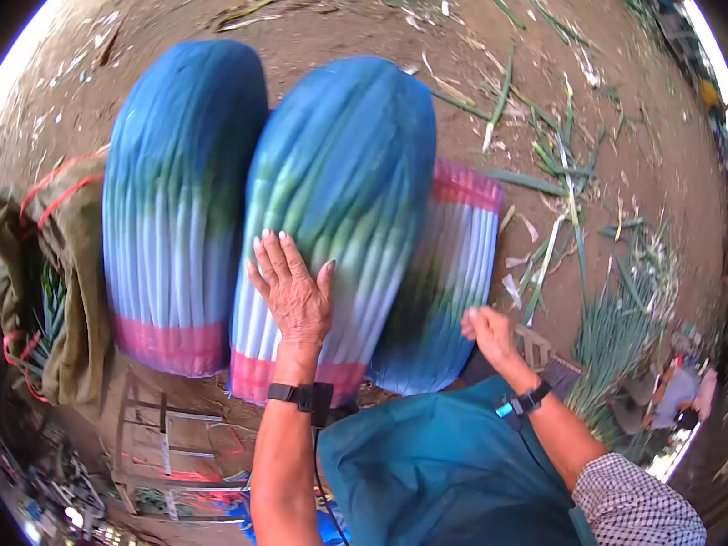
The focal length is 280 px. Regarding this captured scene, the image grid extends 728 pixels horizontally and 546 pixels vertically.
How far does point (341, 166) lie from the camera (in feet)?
1.205

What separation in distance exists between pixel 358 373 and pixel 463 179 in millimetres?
545

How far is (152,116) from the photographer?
292mm

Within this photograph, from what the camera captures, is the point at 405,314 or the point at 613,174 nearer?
the point at 405,314

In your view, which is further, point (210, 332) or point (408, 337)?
point (408, 337)

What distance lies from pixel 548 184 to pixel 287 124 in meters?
1.015

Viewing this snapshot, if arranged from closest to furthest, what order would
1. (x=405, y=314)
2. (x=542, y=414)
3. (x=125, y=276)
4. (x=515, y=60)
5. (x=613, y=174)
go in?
(x=542, y=414)
(x=125, y=276)
(x=405, y=314)
(x=515, y=60)
(x=613, y=174)

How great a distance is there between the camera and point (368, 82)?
1.145 ft

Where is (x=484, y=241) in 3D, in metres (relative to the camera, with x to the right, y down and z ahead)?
(0.329, -0.087, 0.713)

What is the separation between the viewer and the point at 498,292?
39.16 inches

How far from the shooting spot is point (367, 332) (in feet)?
1.590

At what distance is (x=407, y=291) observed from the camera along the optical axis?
68.6cm

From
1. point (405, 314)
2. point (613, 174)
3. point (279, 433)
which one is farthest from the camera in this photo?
point (613, 174)

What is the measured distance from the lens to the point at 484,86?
2.589ft

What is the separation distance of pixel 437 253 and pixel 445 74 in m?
0.660

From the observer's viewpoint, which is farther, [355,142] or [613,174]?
[613,174]

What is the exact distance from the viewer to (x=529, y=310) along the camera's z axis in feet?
3.363

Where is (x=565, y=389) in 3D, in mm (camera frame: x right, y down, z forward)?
(870, 497, 900)

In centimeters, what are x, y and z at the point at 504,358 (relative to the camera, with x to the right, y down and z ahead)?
(22.0, 13.2, 38.5)

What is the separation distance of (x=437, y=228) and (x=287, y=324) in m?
0.449

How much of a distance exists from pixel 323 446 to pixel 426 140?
657 millimetres

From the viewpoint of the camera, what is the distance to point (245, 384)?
1.504 feet

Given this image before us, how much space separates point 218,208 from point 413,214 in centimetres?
31.9
